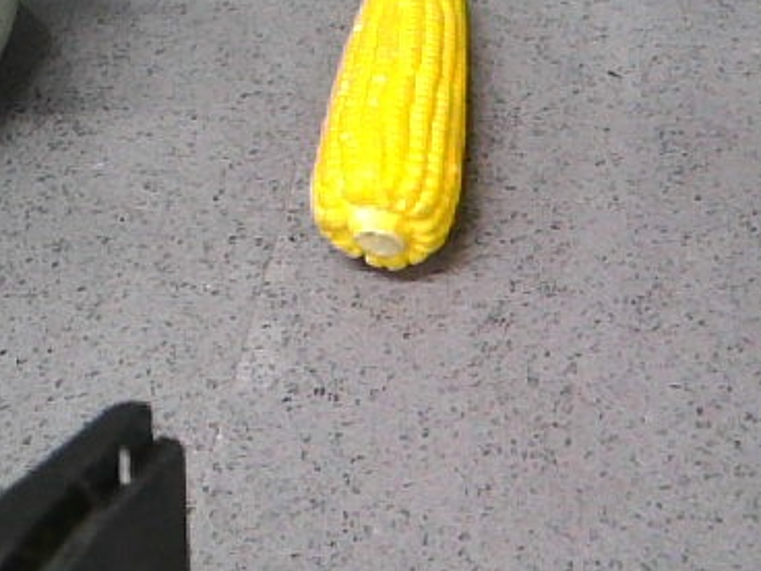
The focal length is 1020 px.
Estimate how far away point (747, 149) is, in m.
0.400
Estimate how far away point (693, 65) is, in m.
0.435
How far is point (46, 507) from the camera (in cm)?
8.9
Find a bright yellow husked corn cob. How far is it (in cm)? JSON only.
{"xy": [385, 183], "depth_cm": 33.7}
